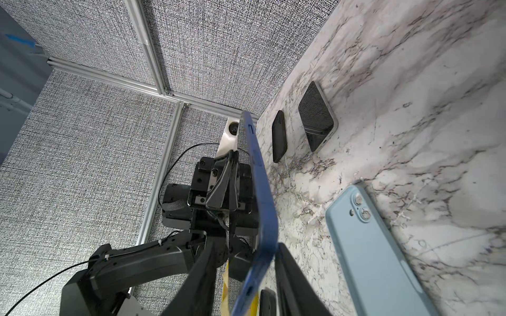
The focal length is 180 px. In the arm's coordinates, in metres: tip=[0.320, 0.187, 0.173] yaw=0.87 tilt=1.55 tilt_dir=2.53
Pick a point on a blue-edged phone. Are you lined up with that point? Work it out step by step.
Blue-edged phone: at (267, 217)
Spot straight below the gripper: (472, 292)
Offset right in the picture ≈ 0.039 m, after correcting for the viewing angle (in raw pixels, the point is left of the landing spot)
Offset up in the picture ≈ -0.009 m, after correcting for the viewing angle (in raw pixels, the point is above the landing spot)
Picture right, in the arm's axes = (cos(yaw), sin(yaw)) = (cos(0.87), sin(0.87)) = (0.645, 0.764)
Picture up, in the arm's axes = (-sin(yaw), cos(yaw)) = (-0.764, 0.645)
Move = offset right × picture right + offset up × picture up = 0.039 × (0.645, 0.764) + (-0.009) × (-0.764, 0.645) = (0.032, 0.024) m
New position = tip + move = (0.320, 0.187) + (0.032, 0.024) = (0.352, 0.211) m
Length of the move = √(0.032² + 0.024²) = 0.040 m
Lined up (within 0.02 m)? 0.040 ≥ 0.02, so no
